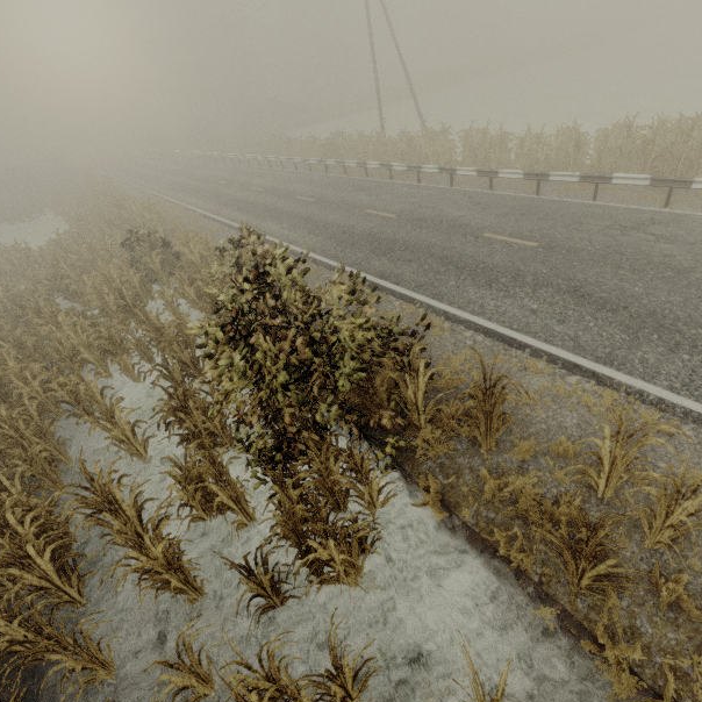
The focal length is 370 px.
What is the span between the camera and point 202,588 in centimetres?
548

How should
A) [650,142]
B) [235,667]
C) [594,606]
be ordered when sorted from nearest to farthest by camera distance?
[594,606]
[235,667]
[650,142]

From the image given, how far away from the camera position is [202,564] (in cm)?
609

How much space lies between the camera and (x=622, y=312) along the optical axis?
753 cm

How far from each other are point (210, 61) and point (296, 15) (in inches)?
552

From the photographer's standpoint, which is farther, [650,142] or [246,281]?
[650,142]

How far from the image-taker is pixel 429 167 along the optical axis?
54.1ft

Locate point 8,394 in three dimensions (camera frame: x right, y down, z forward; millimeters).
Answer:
(-9220, 1165, 10240)

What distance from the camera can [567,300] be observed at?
8.21m

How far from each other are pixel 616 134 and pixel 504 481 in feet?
57.4

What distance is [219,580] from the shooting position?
5834 millimetres

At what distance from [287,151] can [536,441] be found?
31717 mm

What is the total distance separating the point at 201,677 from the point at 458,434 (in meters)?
4.79

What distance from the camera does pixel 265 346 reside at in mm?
4588

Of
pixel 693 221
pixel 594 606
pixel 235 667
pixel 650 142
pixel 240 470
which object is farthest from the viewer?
pixel 650 142

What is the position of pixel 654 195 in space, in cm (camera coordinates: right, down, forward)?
(957, -489, 1142)

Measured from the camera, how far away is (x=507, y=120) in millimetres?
27637

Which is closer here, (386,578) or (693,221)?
(386,578)

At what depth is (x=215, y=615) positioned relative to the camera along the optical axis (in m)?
5.46

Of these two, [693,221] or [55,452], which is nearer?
[55,452]

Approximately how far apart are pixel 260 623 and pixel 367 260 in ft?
31.9
